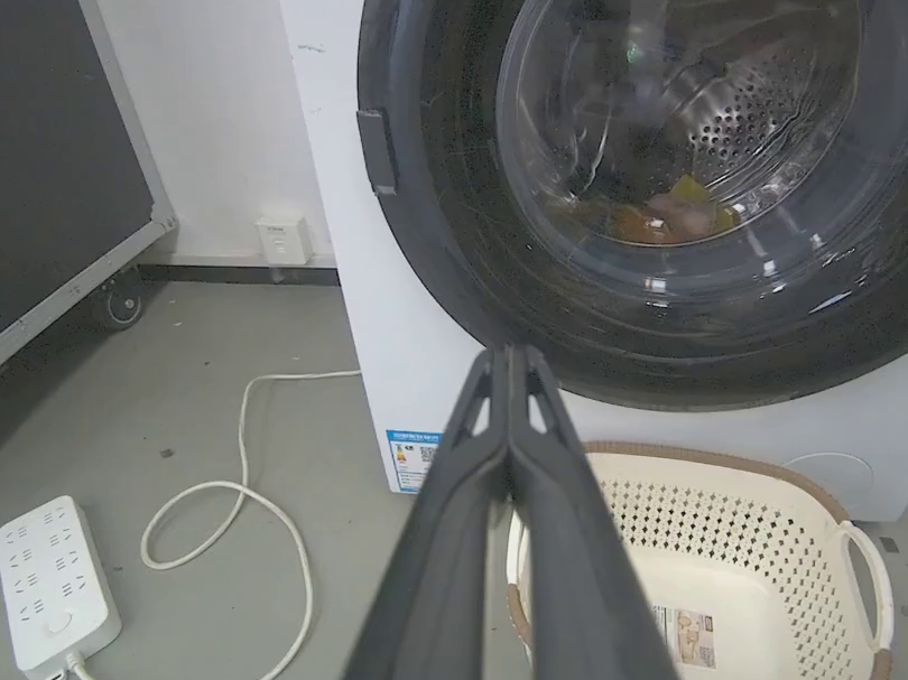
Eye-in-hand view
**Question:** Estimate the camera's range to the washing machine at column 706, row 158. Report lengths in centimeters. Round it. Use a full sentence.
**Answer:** Seen from the camera, the washing machine at column 706, row 158 lies at a depth of 45 centimeters.

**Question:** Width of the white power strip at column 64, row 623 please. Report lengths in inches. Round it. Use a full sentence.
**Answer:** The true width of the white power strip at column 64, row 623 is 4 inches.

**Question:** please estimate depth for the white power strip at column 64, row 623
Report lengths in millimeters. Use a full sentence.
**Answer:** Seen from the camera, the white power strip at column 64, row 623 lies at a depth of 571 millimeters.

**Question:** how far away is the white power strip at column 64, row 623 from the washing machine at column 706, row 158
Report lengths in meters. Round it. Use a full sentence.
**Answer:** The distance from the washing machine at column 706, row 158 to the white power strip at column 64, row 623 is 0.81 meters.

